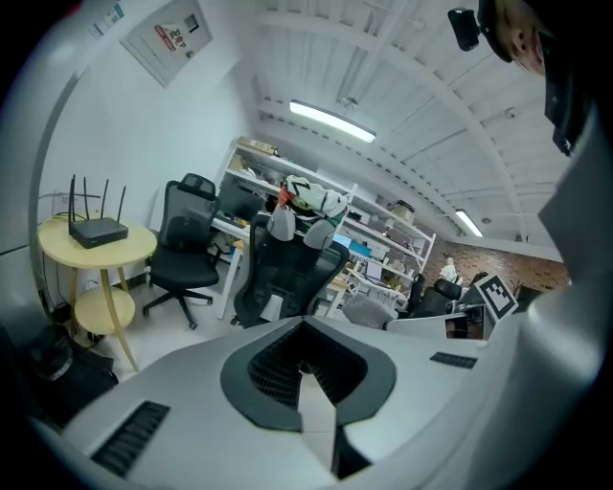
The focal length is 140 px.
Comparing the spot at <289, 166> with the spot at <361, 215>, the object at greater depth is the spot at <361, 215>.
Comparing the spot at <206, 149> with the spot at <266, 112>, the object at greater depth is the spot at <266, 112>.
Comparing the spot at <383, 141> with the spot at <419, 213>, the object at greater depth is the spot at <419, 213>.
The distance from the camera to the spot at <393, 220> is 7.9 feet.
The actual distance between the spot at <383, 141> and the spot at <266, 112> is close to 7.5 feet.
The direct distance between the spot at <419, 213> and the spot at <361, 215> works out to 5.6 feet.
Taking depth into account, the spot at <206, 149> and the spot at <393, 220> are 10.3 feet apart.
